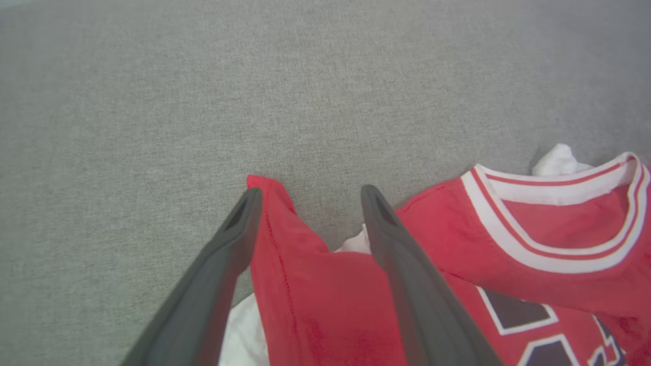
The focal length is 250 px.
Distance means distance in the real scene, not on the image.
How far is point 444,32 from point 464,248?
204mm

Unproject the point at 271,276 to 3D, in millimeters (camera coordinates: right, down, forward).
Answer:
(-31, 60, 147)

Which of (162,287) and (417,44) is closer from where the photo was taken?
(162,287)

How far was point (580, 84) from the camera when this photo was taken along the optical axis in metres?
0.233

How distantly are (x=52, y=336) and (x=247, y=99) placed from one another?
0.662ft

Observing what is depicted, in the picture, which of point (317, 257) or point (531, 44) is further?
point (531, 44)

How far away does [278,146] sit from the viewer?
18.7 centimetres

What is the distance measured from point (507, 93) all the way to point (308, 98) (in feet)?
0.590

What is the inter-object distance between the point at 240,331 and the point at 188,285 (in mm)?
112

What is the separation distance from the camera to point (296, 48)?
218mm

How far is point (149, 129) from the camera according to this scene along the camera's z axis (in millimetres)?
185

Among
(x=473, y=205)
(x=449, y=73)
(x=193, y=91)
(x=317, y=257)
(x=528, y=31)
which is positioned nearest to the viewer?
(x=317, y=257)

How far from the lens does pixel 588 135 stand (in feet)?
0.702

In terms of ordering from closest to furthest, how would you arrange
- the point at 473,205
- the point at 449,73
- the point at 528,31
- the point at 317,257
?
1. the point at 317,257
2. the point at 473,205
3. the point at 449,73
4. the point at 528,31

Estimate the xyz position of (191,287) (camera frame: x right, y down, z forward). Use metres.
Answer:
(-0.033, 0.028, 0.062)

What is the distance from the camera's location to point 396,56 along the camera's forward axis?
22.2 cm

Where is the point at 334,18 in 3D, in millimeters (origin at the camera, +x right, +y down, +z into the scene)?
(11, -151, 235)

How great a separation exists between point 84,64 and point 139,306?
20.5 cm

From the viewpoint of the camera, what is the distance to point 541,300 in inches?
5.83

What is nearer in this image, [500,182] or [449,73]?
[500,182]

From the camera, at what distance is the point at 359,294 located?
14.2 centimetres

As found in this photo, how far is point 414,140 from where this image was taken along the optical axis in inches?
7.74

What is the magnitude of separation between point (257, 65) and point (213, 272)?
0.617ft
